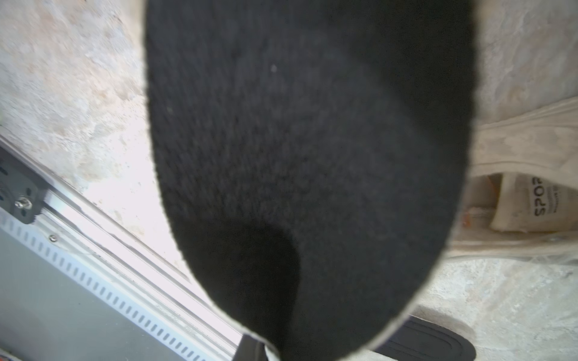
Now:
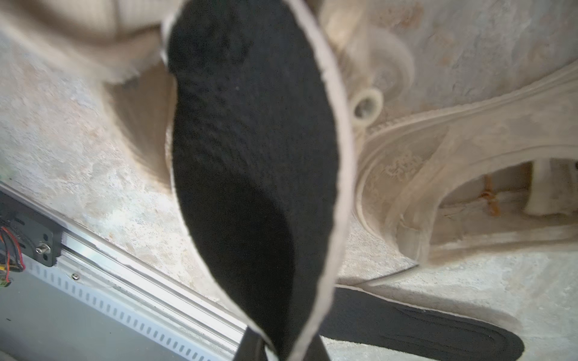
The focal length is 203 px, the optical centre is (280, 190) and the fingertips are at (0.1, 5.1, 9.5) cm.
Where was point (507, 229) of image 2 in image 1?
[475, 239]
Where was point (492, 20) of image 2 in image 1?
[483, 60]
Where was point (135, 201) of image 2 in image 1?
[132, 169]
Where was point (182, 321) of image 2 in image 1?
[159, 299]
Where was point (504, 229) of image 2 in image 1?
[473, 239]
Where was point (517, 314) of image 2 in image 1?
[473, 325]
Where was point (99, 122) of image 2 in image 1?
[110, 83]
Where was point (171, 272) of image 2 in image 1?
[157, 246]
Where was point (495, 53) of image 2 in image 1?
[482, 89]
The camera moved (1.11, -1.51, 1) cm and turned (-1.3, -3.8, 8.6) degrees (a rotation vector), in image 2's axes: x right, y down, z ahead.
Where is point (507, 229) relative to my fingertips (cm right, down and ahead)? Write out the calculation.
In image 1: (475, 239)
Lens distortion: small, but non-square pixels can throw off triangulation
Depth by eye: about 16.3 cm
Right of the camera: about 18.4 cm
Down from the camera: about 2.9 cm
From the fingertips = (right, down, depth) - fingertips = (18.4, 2.9, 16.3) - (0.1, 5.1, 9.5) = (18.3, -2.2, 6.8) cm
Between the fingers? no
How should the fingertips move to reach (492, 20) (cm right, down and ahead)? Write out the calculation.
In image 1: (483, 60)
Lens distortion: small
Without the rotation = (483, 60) rotated by (1.3, 3.8, -8.6) degrees = (491, 11)
Disparity in y = 11 - 20 = -9 px, too small to triangulate
Depth by eye: about 12.8 cm
Right of the camera: about 13.4 cm
Down from the camera: about -10.0 cm
From the fingertips = (right, down, depth) - fingertips = (13.4, -10.0, 12.8) - (0.1, 5.1, 9.5) = (13.3, -15.1, 3.3) cm
Between the fingers? no
